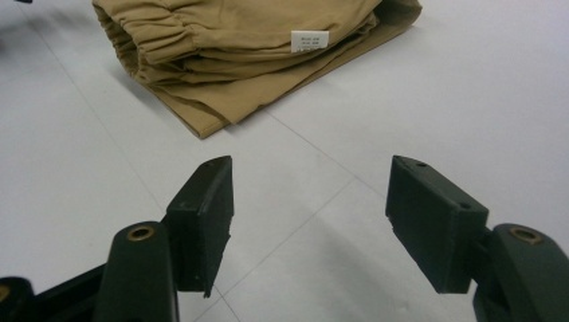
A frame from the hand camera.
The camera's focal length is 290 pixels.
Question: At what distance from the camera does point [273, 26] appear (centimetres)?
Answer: 23.0 centimetres.

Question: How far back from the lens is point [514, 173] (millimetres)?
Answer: 154 millimetres.

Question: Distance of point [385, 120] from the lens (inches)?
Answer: 7.4 inches.

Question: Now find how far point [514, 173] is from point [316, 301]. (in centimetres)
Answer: 12.5 centimetres.

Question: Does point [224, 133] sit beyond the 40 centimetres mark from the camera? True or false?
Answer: False.

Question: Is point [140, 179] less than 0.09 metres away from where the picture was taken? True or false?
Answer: False.

